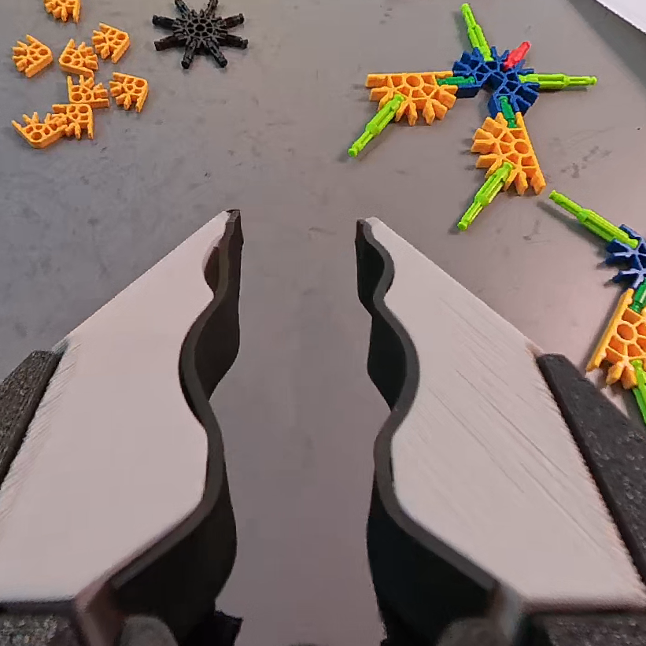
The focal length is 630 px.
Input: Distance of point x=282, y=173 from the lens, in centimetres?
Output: I'd estimate 24.0 cm.
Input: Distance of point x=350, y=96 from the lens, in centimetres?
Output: I'd estimate 26.1 cm.
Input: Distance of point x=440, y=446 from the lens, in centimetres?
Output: I'd estimate 8.2 cm.
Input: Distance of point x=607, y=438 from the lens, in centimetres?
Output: I'd estimate 8.4 cm.
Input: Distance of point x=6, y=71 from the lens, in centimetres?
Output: I'd estimate 24.1 cm.
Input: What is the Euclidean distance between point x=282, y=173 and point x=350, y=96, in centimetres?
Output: Around 5.1 cm.
